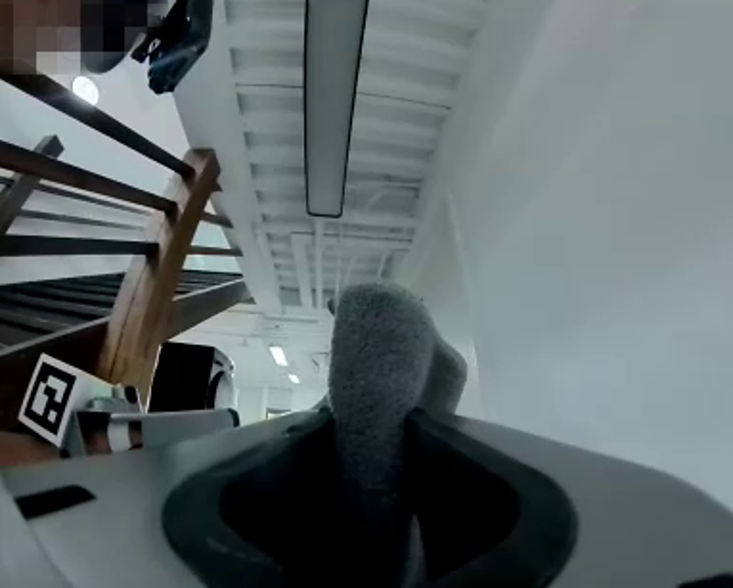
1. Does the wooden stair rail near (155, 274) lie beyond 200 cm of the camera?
no
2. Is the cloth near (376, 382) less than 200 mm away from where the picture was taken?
yes
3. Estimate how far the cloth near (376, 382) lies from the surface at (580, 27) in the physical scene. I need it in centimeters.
~92.5 cm
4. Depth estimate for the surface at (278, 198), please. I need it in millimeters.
Close to 2001 mm.
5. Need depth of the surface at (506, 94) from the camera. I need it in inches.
Approximately 32.1 in.
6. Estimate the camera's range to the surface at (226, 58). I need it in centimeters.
Close to 107.5 cm.
